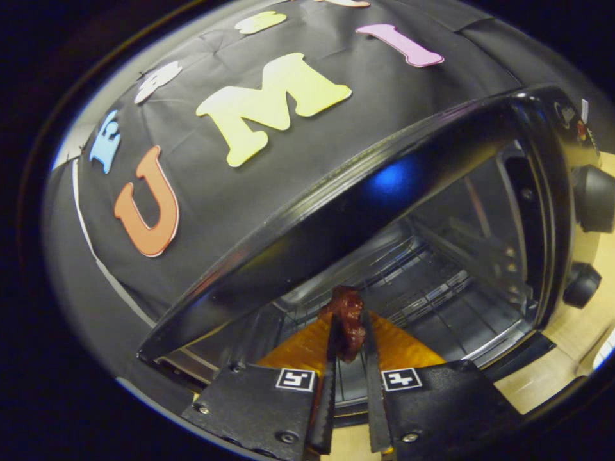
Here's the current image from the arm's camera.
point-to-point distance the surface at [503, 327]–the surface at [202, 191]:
58.2 cm
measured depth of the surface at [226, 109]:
40.9 cm
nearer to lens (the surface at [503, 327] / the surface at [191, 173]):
The surface at [503, 327]
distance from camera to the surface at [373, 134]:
39.0 cm
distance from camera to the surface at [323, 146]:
41.0 cm
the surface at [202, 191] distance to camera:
45.7 cm
